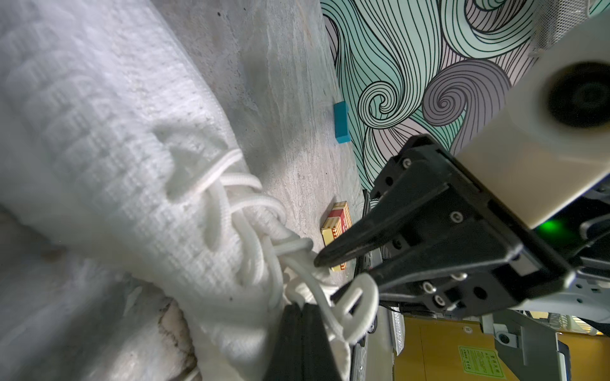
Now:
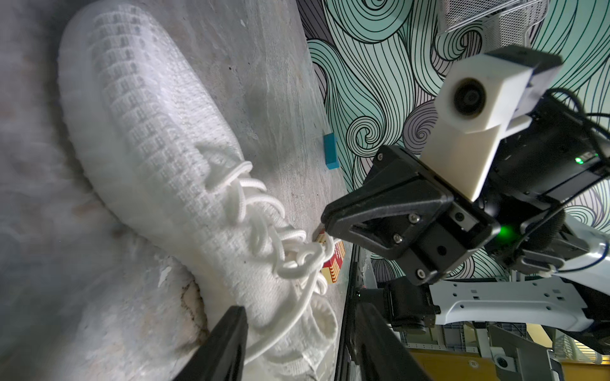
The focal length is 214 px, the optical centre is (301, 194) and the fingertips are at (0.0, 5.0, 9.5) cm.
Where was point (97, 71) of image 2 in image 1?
out of view
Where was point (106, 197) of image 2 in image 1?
[17, 208]
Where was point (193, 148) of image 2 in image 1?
[146, 133]
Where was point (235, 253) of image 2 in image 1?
[216, 288]
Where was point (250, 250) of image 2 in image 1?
[238, 282]
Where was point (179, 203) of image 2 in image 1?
[126, 222]
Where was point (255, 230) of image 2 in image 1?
[246, 252]
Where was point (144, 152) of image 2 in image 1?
[57, 142]
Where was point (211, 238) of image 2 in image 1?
[179, 272]
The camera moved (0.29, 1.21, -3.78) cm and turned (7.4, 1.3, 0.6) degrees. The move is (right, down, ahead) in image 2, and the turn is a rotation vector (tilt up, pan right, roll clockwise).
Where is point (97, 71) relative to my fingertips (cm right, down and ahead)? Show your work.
Same point in image 1: out of view, so can't triangulate
Depth by eye ≈ 8.9 cm
Right of the camera ≈ -8.5 cm
Down from the camera ≈ -4.8 cm
From the fingertips = (right, down, depth) - fingertips = (-8.5, -4.8, 8.9) - (0.0, 5.0, 9.5) = (-8.5, -9.8, -0.6) cm
Would the fingertips close on that exact spot? no
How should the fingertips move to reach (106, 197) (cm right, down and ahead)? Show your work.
Same point in image 1: (17, 208)
Lens distortion: small
Without the rotation = (17, 208) rotated by (-7.4, -1.3, -0.6) degrees = (-2, 240)
Disparity in x = -2 - 106 = -108 px
Pixels from centre = -2 - 301 = -303 px
Depth = (focal length × move right - pixels from centre × move ahead) / disparity = (214 × 0.29 - (-303) × (-3.78)) / (-108) = (62.06 - 1145.34) / (-108) = -1083.28 / (-108) = 10.0 cm
Right of the camera = (x - centre x) × depth / focal length = (106 - 301) × 10.0 / 214 = -9.1 cm
Down from the camera = (y - centre y) × depth / focal length = (197 - 194) × 10.0 / 214 = 0.1 cm
From the fingertips = (right, down, depth) - fingertips = (-9.1, 0.1, 10.0) - (0.0, 5.0, 9.5) = (-9.1, -4.9, 0.5) cm
Would the fingertips close on that exact spot? no
